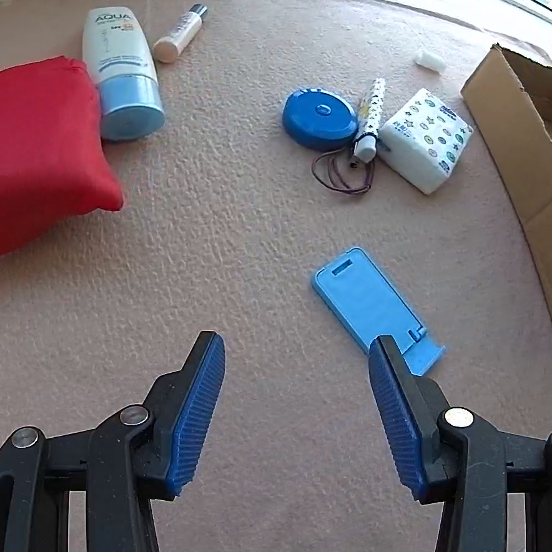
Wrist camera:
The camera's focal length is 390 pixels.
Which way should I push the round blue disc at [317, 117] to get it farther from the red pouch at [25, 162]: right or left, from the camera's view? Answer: right
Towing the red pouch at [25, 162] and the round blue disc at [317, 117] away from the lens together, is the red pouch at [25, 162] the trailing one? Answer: yes
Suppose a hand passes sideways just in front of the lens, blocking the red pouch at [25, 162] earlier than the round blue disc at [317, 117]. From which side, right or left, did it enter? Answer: left
